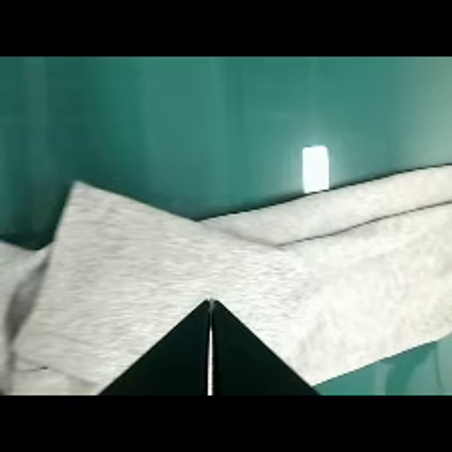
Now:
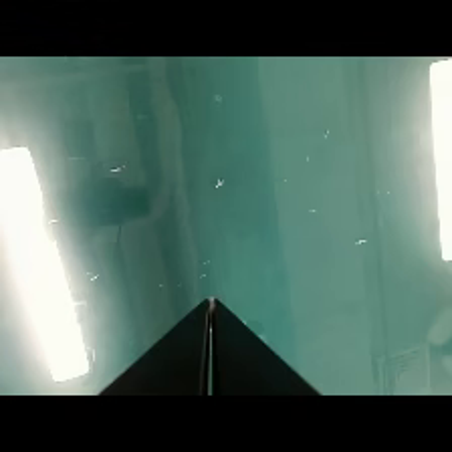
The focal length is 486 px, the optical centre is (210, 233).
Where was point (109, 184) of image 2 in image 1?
out of view
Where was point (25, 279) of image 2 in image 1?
out of view
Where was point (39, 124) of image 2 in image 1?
out of view
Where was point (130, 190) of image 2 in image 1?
out of view
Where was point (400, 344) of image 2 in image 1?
out of view
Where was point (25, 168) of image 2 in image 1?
out of view
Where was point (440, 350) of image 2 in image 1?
out of view
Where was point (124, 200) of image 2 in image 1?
out of view
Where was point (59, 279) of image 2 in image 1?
out of view
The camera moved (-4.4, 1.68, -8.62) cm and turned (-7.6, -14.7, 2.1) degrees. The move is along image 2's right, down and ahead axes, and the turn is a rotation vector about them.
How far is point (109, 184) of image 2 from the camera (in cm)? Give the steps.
Match in image 1: out of view, so can't triangulate
Depth ≈ 35.1 cm
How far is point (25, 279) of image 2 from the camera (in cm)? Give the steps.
Match in image 1: out of view, so can't triangulate
Depth ≈ 34.8 cm
